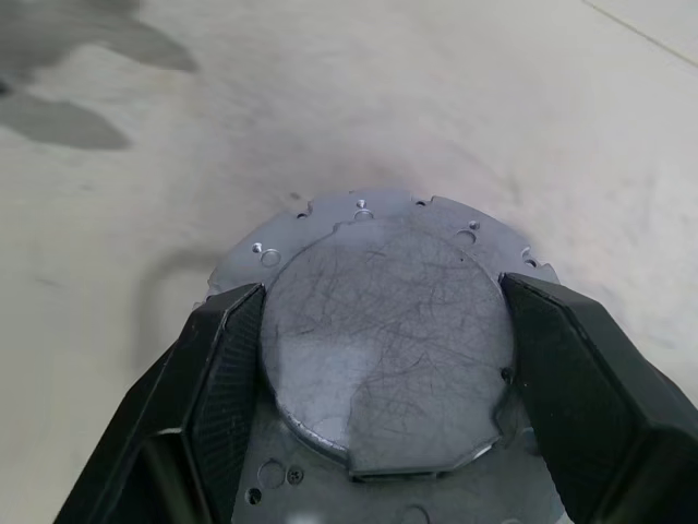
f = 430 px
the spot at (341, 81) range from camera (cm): 21
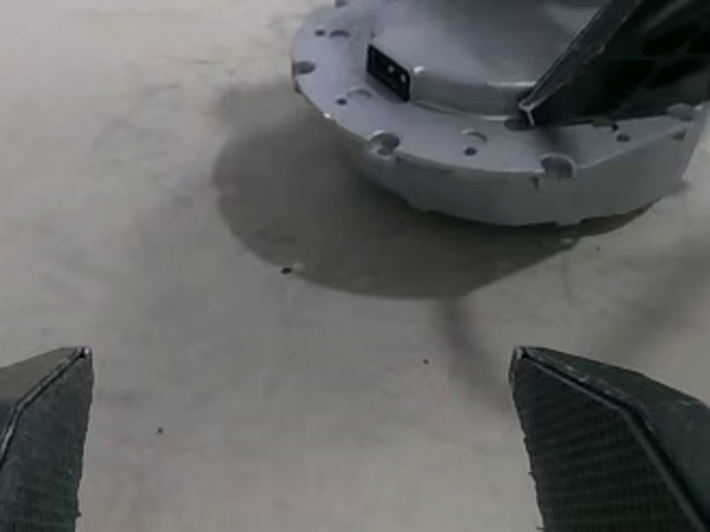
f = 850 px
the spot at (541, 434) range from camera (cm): 10
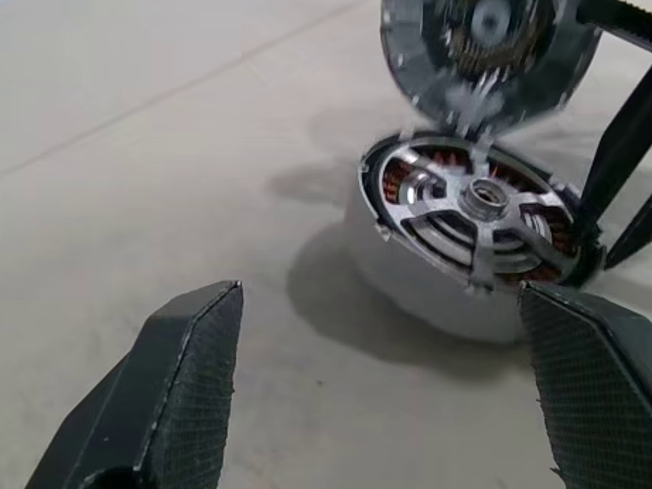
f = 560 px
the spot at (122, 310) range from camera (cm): 21
